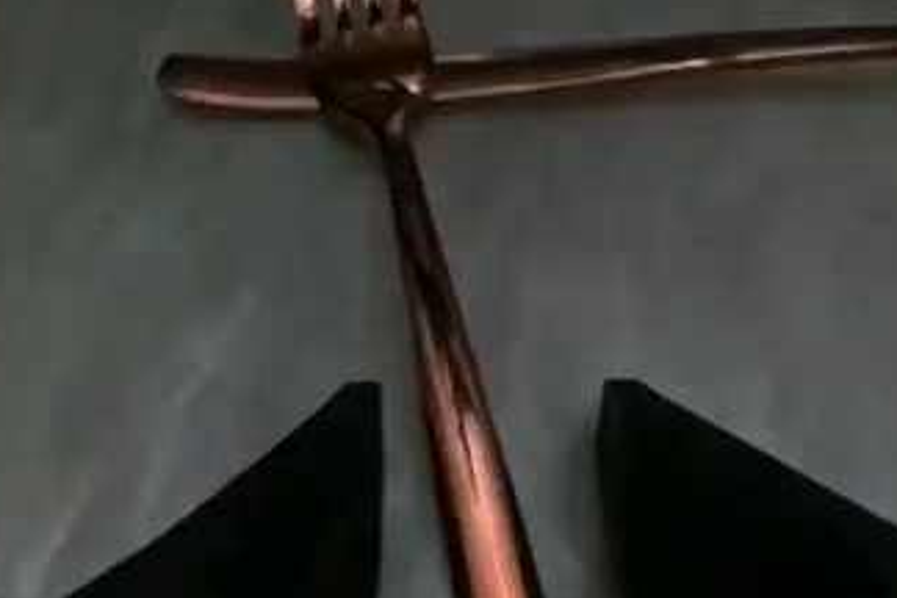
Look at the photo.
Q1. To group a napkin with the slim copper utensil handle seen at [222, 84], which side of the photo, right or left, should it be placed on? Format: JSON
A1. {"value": "left"}

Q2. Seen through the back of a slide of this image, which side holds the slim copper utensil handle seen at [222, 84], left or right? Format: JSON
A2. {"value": "right"}

